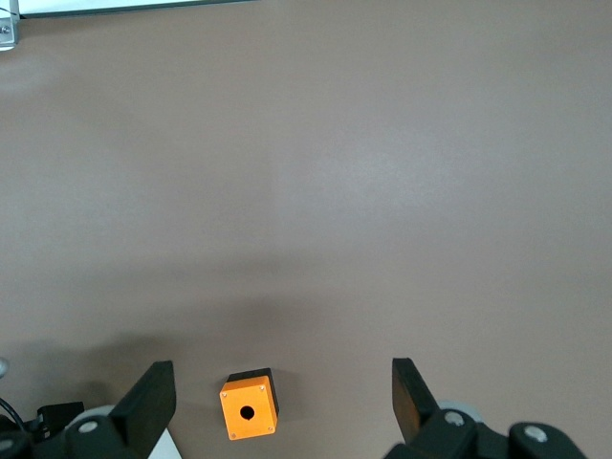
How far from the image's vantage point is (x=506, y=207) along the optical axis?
0.586 metres

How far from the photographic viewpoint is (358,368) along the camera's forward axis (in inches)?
24.09

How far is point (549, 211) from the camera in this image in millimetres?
584

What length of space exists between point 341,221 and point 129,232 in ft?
1.157

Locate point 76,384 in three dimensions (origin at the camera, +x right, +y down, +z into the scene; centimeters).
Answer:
(-40.1, 26.7, 63.4)

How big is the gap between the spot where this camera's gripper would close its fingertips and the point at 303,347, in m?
0.469

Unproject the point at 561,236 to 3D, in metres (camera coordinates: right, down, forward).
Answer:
(0.404, 0.009, 0.585)

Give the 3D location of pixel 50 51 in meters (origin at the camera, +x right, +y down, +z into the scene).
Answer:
(-0.423, -0.295, 0.601)

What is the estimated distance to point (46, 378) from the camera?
2.086 feet

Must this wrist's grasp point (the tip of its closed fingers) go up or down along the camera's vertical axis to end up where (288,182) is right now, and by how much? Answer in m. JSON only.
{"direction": "up", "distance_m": 0.139}

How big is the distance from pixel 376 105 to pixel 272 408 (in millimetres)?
502

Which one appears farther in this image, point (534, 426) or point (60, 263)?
point (60, 263)

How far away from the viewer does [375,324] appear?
606 millimetres

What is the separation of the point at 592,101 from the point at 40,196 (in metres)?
0.904

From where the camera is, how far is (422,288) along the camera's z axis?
599 mm

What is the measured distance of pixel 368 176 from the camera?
592 mm

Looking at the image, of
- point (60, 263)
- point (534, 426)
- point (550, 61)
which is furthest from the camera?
point (60, 263)

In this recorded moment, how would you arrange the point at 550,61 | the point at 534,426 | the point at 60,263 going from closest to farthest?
the point at 534,426
the point at 550,61
the point at 60,263

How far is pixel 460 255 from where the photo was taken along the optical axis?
0.594m

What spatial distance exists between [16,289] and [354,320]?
0.577 meters

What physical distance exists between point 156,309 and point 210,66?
16.12 inches

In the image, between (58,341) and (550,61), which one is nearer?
(550,61)

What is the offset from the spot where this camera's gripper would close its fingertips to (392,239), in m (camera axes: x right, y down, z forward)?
(0.146, -0.046, 0.433)

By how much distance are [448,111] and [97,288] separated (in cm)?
64.6

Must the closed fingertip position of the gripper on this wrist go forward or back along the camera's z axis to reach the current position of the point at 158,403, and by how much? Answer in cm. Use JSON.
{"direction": "back", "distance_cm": 3.1}

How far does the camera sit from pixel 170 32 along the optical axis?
59.1 cm
